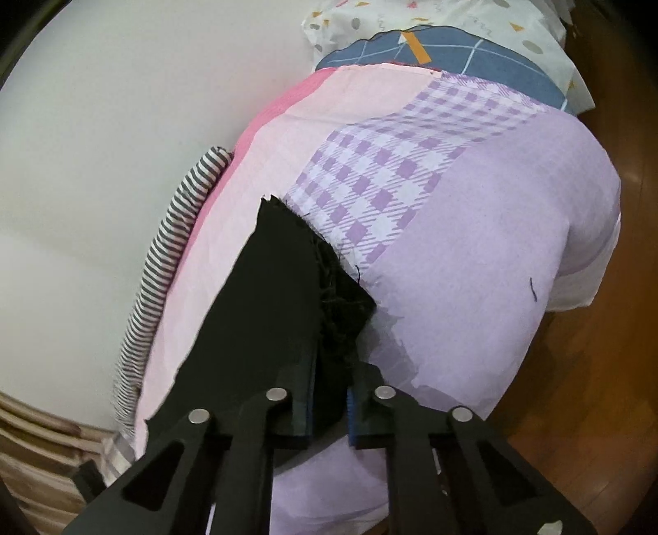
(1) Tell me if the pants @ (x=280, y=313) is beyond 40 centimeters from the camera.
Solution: Nope
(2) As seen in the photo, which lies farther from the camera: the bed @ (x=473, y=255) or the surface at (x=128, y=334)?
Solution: The surface at (x=128, y=334)
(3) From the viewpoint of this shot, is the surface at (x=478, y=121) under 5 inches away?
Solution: Nope
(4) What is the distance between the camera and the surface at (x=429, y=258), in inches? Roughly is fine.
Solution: 4 inches
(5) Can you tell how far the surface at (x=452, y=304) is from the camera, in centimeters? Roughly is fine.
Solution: 10 centimeters
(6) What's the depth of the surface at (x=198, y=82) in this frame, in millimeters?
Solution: 418 millimeters
